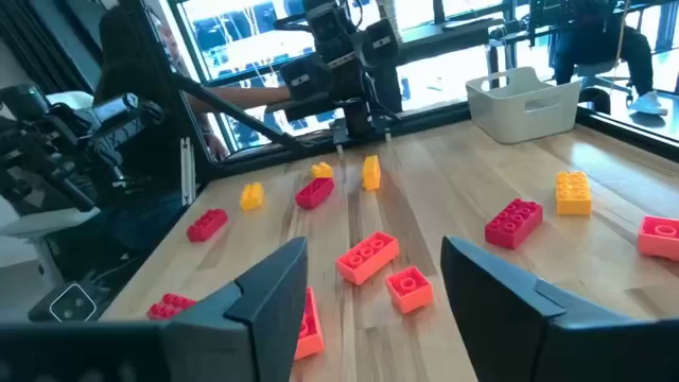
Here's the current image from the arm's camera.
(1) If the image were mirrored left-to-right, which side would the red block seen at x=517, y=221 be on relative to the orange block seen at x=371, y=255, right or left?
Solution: left
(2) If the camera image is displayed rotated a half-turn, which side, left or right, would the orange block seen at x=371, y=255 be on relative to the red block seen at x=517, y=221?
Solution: right
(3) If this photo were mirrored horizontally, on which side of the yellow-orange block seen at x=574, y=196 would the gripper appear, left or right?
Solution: right
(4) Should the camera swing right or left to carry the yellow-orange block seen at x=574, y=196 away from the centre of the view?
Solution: left
